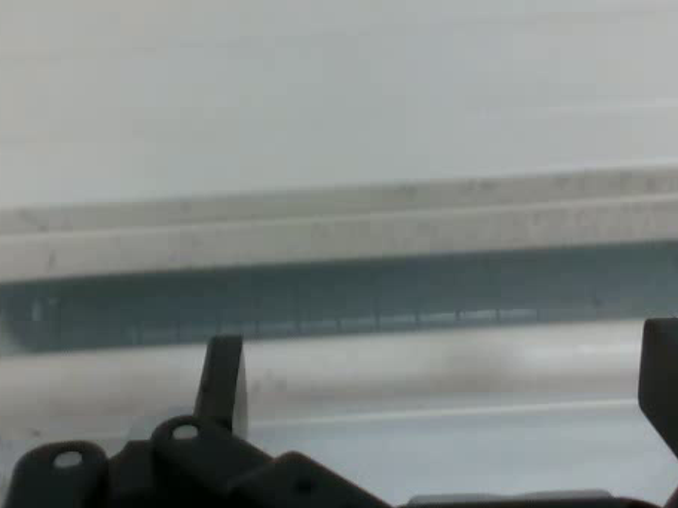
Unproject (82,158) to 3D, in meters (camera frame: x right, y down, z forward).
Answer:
(-0.076, -0.028, 0.262)

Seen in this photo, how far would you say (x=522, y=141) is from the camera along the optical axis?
0.863ft

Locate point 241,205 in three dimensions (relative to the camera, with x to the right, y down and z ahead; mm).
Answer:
(-28, -14, 261)

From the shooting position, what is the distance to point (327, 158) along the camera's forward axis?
0.856 feet

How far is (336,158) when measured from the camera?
0.856 feet

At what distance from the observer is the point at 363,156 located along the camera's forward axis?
261 mm

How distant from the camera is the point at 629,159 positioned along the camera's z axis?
0.261 m

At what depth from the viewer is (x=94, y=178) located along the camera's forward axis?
0.259 metres

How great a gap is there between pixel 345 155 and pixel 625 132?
0.080m

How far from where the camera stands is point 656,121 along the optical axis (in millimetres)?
266

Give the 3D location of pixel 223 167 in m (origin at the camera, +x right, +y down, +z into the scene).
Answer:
(-0.034, -0.025, 0.260)

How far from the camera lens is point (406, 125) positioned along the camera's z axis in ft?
0.871

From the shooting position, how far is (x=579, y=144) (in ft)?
0.862
